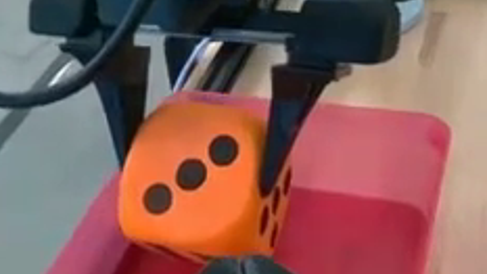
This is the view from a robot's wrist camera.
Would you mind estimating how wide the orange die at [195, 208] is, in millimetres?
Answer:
92
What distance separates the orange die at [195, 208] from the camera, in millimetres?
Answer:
351
